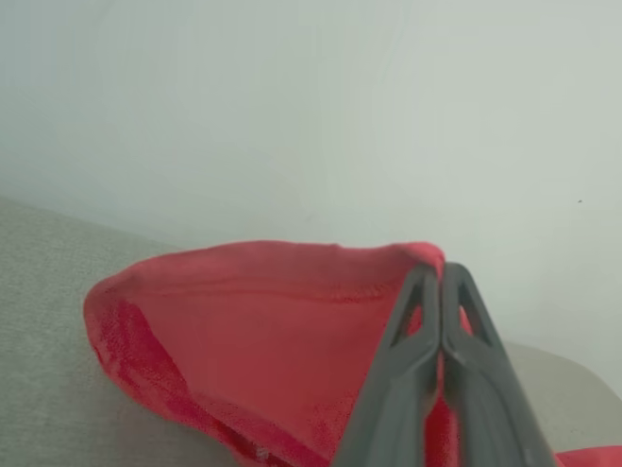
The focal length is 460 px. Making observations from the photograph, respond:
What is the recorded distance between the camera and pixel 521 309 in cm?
73.4

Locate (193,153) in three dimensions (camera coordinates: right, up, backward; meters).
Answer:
(-0.125, 0.088, -0.558)

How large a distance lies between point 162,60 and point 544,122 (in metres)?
0.475

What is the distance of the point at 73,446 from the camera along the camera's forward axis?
227mm

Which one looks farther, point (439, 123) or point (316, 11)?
point (439, 123)

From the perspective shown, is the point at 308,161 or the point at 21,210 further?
the point at 308,161

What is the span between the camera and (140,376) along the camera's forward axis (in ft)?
0.830

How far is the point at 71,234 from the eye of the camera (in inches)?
14.95

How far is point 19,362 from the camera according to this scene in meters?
0.255

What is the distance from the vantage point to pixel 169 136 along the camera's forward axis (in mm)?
547

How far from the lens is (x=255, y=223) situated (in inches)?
23.70

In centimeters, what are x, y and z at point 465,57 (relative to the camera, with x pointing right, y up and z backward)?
(19.1, 21.9, -54.8)

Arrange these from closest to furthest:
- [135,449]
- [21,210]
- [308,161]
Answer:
[135,449] < [21,210] < [308,161]

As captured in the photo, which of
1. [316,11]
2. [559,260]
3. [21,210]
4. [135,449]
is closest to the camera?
[135,449]

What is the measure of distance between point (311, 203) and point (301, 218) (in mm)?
24

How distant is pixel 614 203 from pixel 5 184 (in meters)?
0.813

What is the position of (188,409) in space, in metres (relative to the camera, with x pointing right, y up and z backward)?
(-0.062, -0.092, -0.252)

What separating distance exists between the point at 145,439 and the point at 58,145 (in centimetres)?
38.7

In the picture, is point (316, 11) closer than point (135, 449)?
No

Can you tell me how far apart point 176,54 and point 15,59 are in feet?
0.462

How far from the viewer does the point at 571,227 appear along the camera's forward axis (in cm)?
67.5

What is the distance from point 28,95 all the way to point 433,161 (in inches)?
17.34

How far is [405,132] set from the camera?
578 mm
